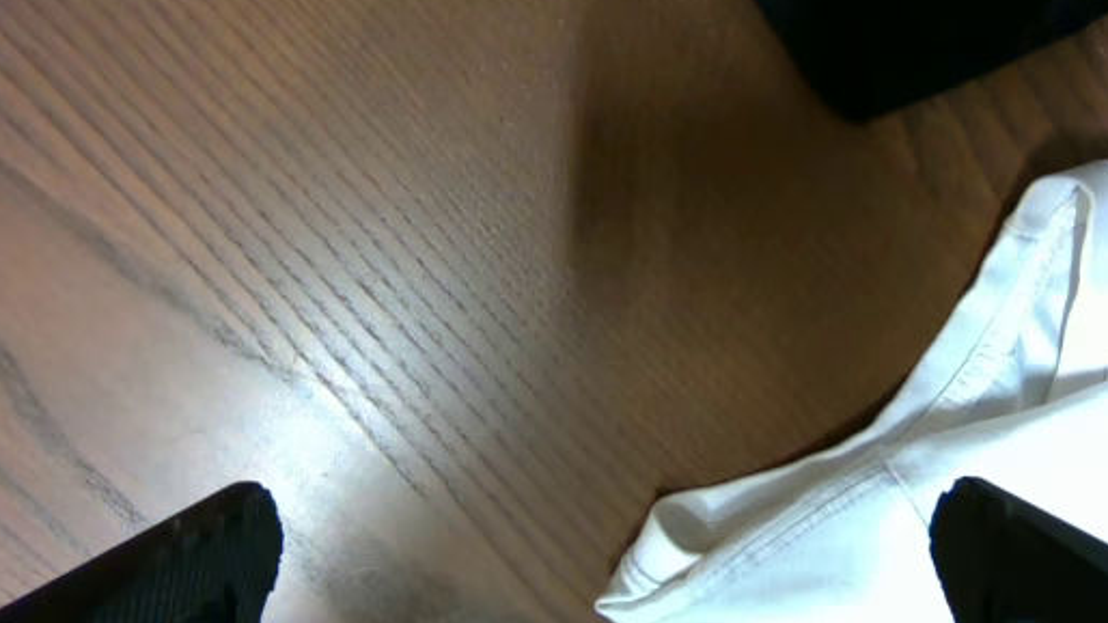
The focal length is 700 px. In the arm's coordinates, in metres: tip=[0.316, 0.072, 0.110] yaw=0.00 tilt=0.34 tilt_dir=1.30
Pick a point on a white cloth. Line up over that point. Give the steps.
White cloth: pixel (1100, 389)
Spot straight below the gripper: (568, 330)
Gap right in the image ≈ 0.166 m
Gap up in the image ≈ -0.017 m
Image right, in the arm's axes = (cos(yaw), sin(yaw)) = (cos(0.00), sin(0.00)) = (1.000, 0.000)
Image up, in the arm's axes = (-sin(yaw), cos(yaw)) = (0.000, 1.000)
Move = gap right * image right + gap up * image up = 0.166 * (1.000, 0.000) + (-0.017) * (0.000, 1.000) = (0.166, -0.017) m
New position = tip + move = (0.316, 0.072) + (0.166, -0.017) = (0.482, 0.055) m
Length of the move = sqrt(0.166^2 + (-0.017)^2) = 0.167 m
Lined up already (within 0.02 m)? 0.167 >= 0.02, so no
